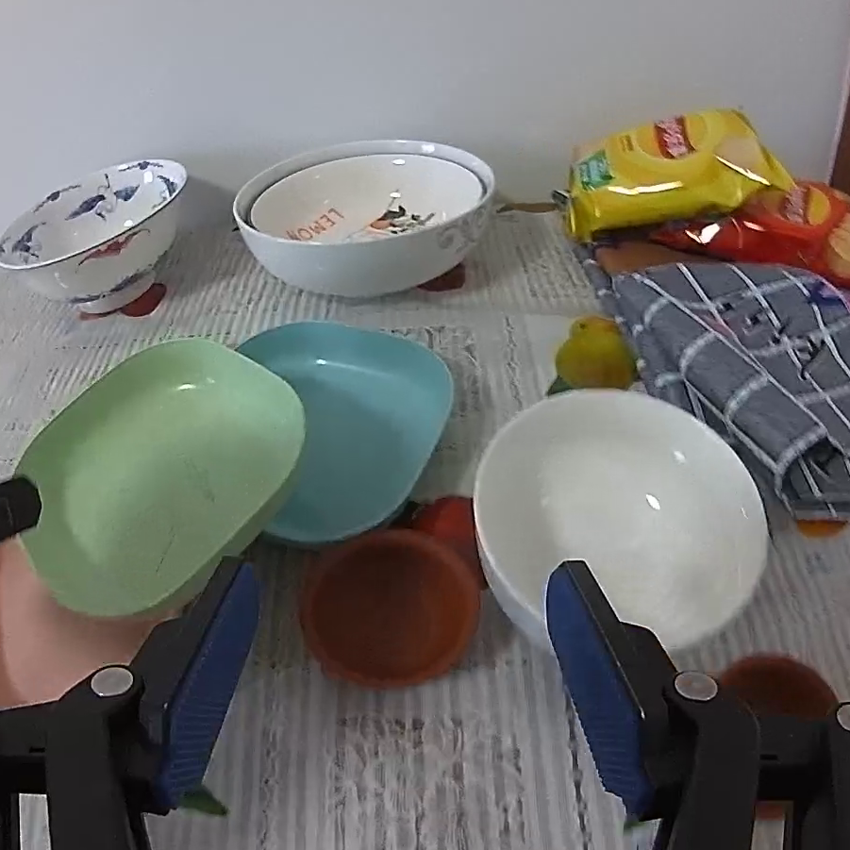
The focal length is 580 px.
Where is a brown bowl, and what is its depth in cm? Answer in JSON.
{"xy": [387, 603], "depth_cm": 23.7}
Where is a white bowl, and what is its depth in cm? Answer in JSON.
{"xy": [607, 479], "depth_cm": 25.4}
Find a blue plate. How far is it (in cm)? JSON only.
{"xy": [376, 394], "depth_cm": 33.1}
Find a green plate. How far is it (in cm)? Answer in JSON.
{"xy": [166, 466], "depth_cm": 27.2}
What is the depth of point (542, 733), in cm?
20.6
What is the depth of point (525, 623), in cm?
19.7
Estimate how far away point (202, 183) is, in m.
0.504
